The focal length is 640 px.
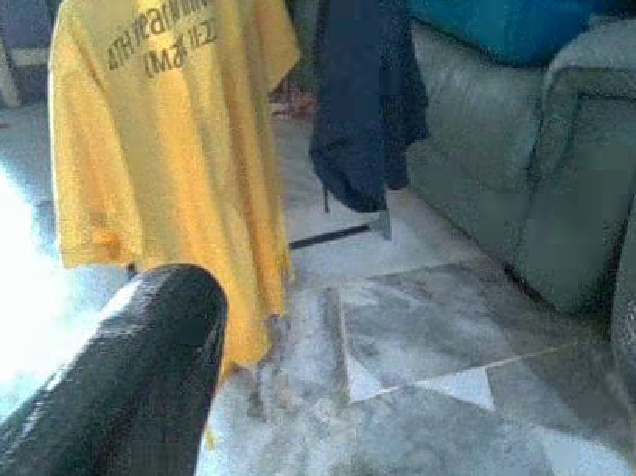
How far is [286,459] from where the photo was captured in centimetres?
95.8

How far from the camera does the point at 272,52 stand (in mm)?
896

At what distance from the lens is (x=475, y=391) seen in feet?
3.449

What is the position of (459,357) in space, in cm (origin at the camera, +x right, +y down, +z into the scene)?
(25.6, 21.5, 111.9)

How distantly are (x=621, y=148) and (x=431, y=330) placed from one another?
0.473 meters

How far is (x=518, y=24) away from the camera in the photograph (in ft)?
3.439

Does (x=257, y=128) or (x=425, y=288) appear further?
(x=425, y=288)

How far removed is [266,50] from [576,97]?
1.558 ft

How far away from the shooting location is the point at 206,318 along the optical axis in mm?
93

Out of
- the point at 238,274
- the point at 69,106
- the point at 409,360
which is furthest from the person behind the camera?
the point at 409,360

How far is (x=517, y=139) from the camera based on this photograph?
1.054 metres

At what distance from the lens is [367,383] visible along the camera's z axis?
107.4 centimetres

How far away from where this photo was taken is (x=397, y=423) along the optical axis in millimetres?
1003

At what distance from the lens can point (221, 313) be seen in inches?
3.93

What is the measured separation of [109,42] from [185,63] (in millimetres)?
104

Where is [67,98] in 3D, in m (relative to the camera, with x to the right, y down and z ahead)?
(-0.222, -0.124, 0.594)

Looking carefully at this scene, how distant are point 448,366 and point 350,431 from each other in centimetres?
22.5

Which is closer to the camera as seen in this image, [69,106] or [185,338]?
[185,338]

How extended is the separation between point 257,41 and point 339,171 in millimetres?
265

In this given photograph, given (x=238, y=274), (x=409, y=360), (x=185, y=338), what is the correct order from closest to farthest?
1. (x=185, y=338)
2. (x=238, y=274)
3. (x=409, y=360)

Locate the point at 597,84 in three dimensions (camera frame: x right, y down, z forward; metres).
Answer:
(0.416, -0.229, 0.912)

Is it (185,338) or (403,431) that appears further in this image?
(403,431)
